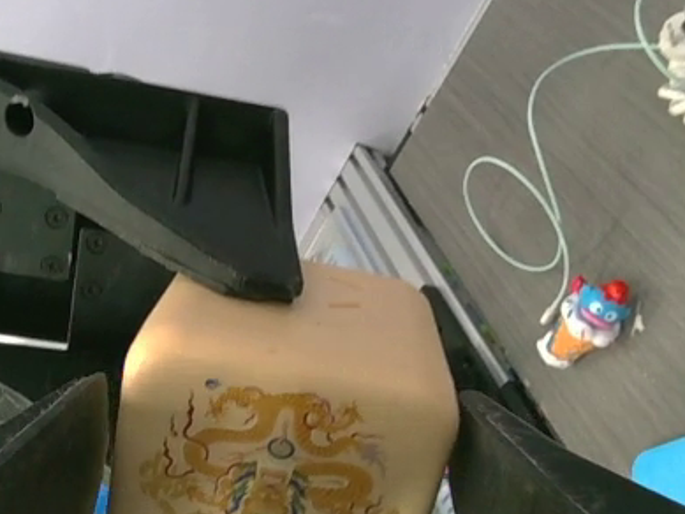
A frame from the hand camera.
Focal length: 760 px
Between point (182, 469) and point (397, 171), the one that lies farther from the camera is point (397, 171).
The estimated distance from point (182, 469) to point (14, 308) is 13.0 cm.
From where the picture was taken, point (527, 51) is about 65.3 cm away.
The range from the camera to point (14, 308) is 22.9 cm.
